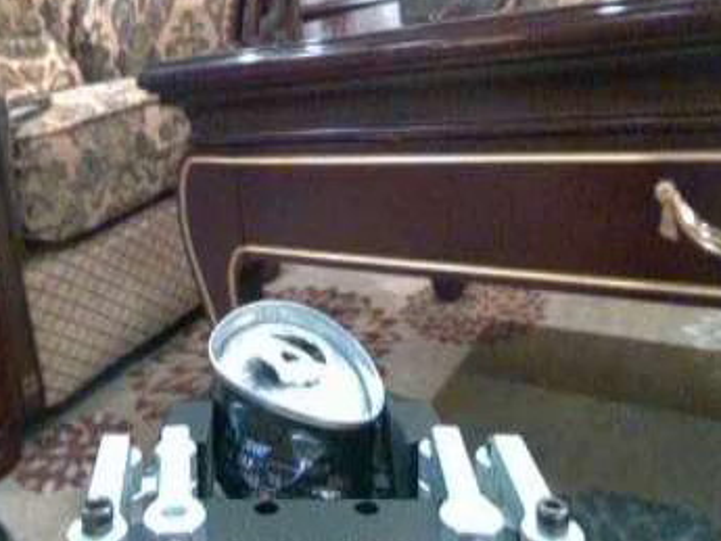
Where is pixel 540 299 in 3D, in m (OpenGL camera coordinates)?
(0.370, -0.043, -1.502)

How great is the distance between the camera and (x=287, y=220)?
85.0cm

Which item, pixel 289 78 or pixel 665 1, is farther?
pixel 289 78

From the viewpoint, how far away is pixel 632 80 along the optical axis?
2.000 feet

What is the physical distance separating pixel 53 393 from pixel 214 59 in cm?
67.7

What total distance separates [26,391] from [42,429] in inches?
4.52

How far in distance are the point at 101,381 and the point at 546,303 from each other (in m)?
0.939

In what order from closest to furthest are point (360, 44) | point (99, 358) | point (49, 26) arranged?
point (360, 44) < point (99, 358) < point (49, 26)

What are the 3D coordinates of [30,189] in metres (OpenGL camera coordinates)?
(-0.583, 0.106, -1.128)

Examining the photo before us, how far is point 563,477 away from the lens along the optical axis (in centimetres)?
101.7

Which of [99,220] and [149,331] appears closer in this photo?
[99,220]

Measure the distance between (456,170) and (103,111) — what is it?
790 millimetres

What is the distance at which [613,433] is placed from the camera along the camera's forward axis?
1089 millimetres

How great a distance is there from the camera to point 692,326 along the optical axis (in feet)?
4.356

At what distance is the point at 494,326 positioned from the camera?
1.426 meters

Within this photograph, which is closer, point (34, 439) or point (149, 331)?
point (34, 439)

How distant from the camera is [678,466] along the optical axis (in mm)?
1014

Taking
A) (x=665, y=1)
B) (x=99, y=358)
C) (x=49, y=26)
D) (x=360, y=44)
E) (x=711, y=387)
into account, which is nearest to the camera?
(x=665, y=1)

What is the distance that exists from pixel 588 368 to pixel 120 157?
893mm

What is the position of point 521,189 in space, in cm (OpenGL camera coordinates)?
(15.3, 6.1, -68.7)

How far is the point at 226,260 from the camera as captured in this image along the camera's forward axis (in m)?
0.920

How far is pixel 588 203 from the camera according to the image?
2.158 ft

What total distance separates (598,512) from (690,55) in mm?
518
